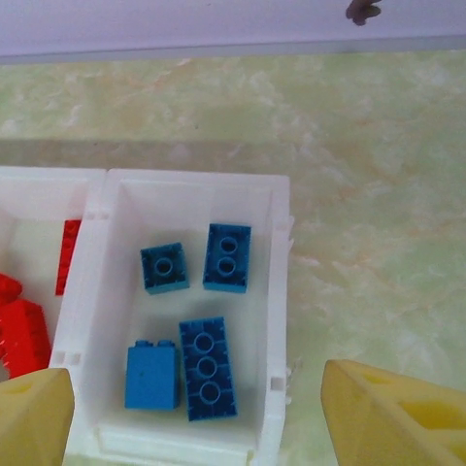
Depth-wise, along the approach, the blue container at (279, 292) lies in front of the fingers by 111 millimeters.
Centering the tool tip on the blue container at (279, 292) calls for a sideways translation of 49 millimeters to the right.
